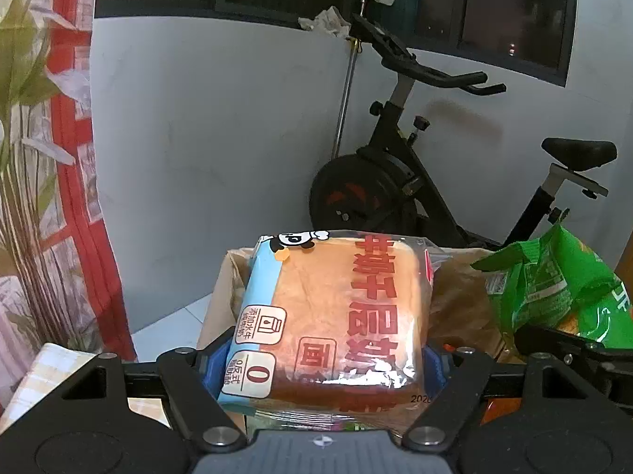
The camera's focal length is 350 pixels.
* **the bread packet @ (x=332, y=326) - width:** 3 inches
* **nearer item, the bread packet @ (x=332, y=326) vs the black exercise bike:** the bread packet
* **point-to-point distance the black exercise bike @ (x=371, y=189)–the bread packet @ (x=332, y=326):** 45 inches
